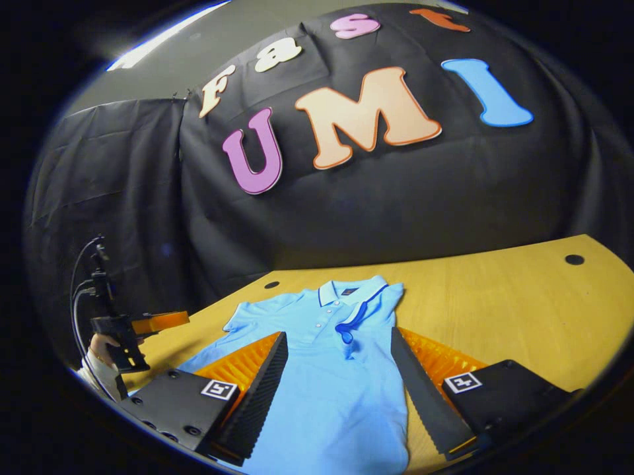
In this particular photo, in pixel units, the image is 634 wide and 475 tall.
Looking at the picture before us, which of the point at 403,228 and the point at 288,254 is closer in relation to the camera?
the point at 403,228

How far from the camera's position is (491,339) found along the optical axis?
17.1 cm

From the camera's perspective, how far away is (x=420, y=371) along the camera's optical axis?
0.07 meters

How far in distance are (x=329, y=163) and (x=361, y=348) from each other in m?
0.52

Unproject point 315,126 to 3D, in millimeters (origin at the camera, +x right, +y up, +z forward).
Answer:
(-13, 379, 557)

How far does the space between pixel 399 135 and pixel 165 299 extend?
109.5 centimetres

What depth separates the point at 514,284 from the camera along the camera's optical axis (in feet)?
0.81

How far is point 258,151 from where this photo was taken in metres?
0.65

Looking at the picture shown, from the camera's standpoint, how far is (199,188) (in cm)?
83.5

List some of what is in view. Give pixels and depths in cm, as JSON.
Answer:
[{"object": "table", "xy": [510, 310], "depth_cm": 19.9}]

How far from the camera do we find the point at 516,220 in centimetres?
36.2

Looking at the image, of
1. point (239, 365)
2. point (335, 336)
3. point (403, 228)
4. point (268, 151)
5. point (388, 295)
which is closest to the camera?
point (239, 365)

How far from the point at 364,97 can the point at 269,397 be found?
0.70 m

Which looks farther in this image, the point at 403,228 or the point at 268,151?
the point at 268,151

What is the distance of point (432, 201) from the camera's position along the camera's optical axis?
47.3 centimetres

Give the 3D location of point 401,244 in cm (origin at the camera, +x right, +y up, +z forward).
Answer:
(23.2, -2.1, 55.0)

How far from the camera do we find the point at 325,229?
64.2cm

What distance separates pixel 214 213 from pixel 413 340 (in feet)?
2.96
